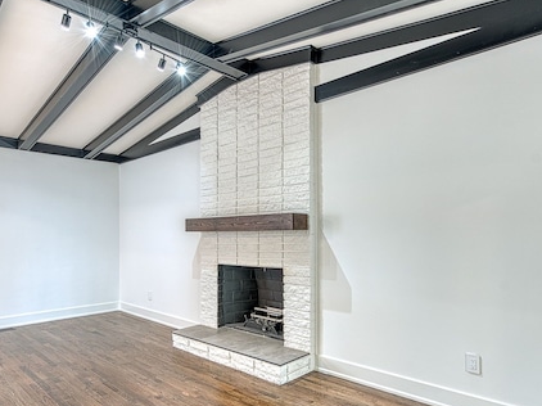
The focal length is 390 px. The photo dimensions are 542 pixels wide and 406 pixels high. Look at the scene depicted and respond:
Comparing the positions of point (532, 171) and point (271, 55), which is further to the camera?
point (271, 55)

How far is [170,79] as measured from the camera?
411cm

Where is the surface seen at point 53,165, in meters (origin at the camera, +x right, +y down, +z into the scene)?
(-3.20, -0.55, 5.39)

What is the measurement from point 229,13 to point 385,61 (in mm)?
1284

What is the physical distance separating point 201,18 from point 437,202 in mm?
2275

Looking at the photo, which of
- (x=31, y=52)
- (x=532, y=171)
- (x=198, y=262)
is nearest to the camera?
(x=532, y=171)

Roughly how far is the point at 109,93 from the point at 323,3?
245cm

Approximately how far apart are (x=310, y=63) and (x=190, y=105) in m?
1.80

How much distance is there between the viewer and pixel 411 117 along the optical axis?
3.17 metres

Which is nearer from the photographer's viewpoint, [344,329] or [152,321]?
[344,329]

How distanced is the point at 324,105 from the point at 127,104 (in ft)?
7.67

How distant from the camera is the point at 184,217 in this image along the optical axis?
4.98 m

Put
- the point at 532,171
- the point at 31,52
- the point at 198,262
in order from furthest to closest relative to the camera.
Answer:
the point at 198,262
the point at 31,52
the point at 532,171

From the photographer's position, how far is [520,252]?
265cm

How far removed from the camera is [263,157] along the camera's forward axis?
12.9 feet

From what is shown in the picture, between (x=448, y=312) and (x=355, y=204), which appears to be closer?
(x=448, y=312)

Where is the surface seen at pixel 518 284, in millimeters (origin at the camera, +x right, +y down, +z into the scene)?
(1563, 537, 2641)

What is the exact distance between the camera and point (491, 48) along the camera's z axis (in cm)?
286

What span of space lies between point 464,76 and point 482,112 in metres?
0.29

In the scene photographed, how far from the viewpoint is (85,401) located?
266 cm

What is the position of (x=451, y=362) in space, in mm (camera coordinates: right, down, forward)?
(1270, 1150, 2829)

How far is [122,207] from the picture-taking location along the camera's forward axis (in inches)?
239

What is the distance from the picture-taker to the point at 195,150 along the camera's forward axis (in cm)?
492
